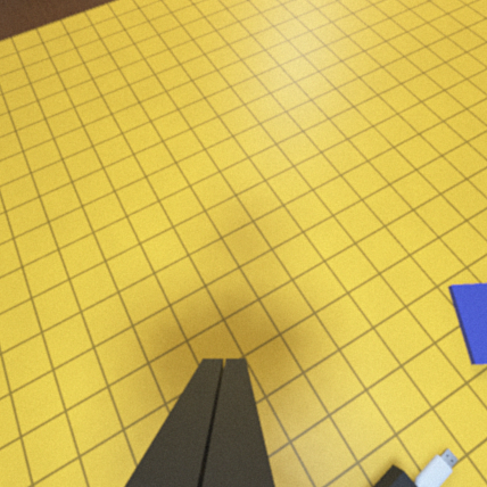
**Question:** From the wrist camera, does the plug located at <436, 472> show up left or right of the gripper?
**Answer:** Right

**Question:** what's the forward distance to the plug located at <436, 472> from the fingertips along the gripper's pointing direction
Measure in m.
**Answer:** 0.151 m

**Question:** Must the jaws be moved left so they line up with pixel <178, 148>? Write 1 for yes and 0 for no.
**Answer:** 1

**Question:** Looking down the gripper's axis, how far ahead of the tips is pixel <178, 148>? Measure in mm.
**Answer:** 411 mm

